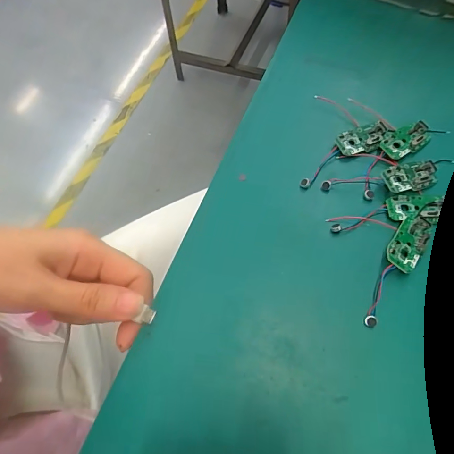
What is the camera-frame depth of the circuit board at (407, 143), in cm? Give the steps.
Opposite edges: (381, 150), (428, 128)
Physical size parallel to the image plane: about 3.5 cm
Apparent size = sqrt((428 - 381)^2 + (150 - 128)^2) = 52 px
Focal length: about 380 px
Depth = focal length * physical size / apparent size = 380 * 3.5 / 52 = 25.6 cm
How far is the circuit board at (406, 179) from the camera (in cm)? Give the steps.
Opposite edges: (381, 177), (436, 171)
Physical size parallel to the image plane: about 3.5 cm
Apparent size = sqrt((436 - 381)^2 + (177 - 171)^2) = 55 px
Depth = focal length * physical size / apparent size = 380 * 3.5 / 55 = 24.2 cm
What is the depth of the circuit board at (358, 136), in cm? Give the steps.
Opposite edges: (337, 147), (388, 129)
Physical size parallel to the image plane: about 3.7 cm
Apparent size = sqrt((388 - 337)^2 + (147 - 129)^2) = 54 px
Depth = focal length * physical size / apparent size = 380 * 3.7 / 54 = 26.0 cm
